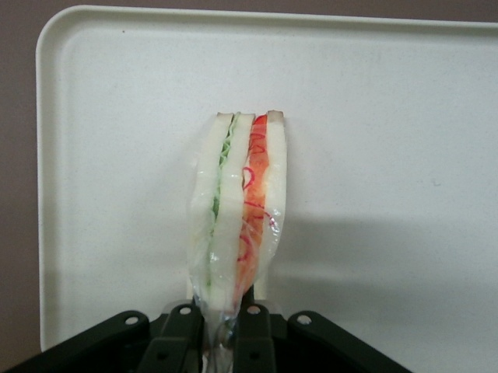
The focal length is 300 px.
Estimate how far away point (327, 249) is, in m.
0.219
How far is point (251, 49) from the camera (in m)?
0.210
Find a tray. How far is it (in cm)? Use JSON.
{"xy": [390, 139], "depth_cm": 21.3}
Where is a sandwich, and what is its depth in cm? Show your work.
Position in the image: (240, 210)
Edge pixels: (189, 239), (278, 243)
Size in the image = √((278 - 189)² + (243 - 239)²) = 89 px
Real size ≈ 4.2 cm
Depth = focal length · real size / size in the image = 300 · 4.2 / 89 = 14.2 cm
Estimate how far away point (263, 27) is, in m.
0.209
